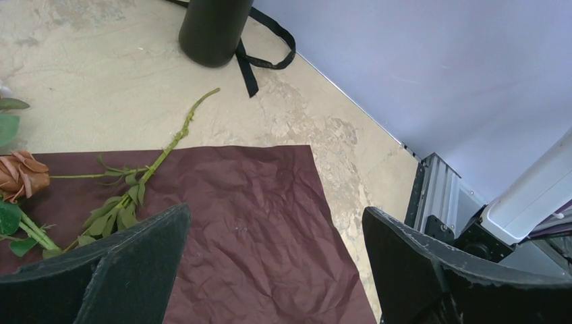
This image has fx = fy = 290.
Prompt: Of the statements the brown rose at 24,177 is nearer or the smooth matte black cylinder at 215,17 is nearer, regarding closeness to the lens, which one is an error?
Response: the smooth matte black cylinder is nearer

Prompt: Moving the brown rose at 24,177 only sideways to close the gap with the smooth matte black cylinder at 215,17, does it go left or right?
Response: right

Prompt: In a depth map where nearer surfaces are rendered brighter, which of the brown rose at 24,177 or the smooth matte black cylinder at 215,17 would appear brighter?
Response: the brown rose

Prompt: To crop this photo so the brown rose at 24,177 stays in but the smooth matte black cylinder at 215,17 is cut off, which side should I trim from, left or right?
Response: right

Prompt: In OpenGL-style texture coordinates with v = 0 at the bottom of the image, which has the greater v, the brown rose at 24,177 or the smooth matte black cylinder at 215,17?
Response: the smooth matte black cylinder

